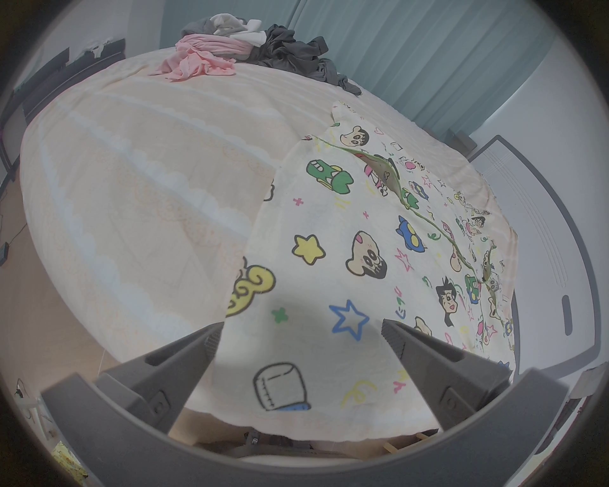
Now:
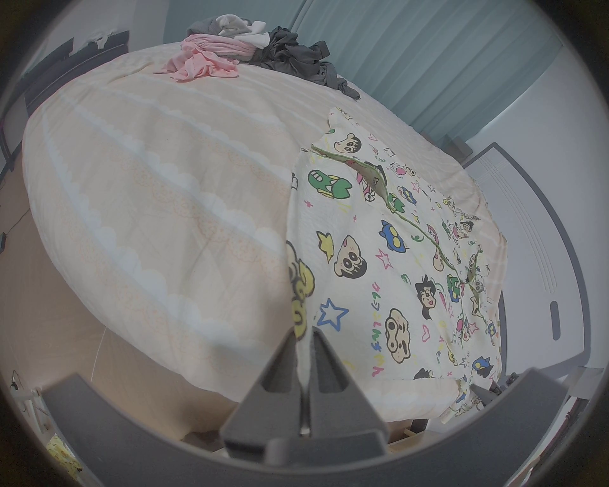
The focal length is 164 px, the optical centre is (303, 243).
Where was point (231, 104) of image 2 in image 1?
[227, 100]
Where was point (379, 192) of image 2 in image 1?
[391, 187]
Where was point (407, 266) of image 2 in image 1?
[427, 267]
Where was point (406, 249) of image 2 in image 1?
[425, 249]
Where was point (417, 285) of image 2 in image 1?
[438, 288]
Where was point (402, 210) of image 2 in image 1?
[416, 206]
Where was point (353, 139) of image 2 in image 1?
[360, 132]
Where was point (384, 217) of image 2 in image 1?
[400, 213]
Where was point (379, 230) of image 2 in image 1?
[396, 227]
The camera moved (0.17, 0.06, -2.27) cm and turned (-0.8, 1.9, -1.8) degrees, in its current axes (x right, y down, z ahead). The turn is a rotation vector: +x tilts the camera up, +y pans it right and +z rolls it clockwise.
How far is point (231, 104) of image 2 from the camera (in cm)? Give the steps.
In image 1: (227, 100)
Lens distortion: too large to triangulate
Depth ≈ 18.9 cm
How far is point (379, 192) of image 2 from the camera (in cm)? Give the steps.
In image 1: (391, 187)
Lens distortion: too large to triangulate
Depth ≈ 21.4 cm
